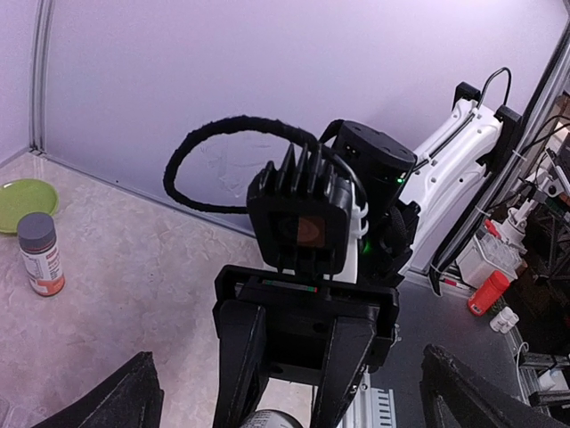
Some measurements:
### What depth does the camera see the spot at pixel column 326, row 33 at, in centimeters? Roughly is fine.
Its depth is about 47 centimeters.

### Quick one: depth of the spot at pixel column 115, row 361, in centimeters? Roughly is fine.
It's 31 centimeters away.

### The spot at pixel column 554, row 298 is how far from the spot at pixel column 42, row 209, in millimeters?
3536 millimeters

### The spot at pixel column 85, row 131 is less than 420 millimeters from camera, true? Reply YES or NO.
NO

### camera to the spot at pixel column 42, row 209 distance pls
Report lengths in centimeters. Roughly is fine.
Roughly 44 centimeters.

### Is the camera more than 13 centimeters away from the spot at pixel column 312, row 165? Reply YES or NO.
NO

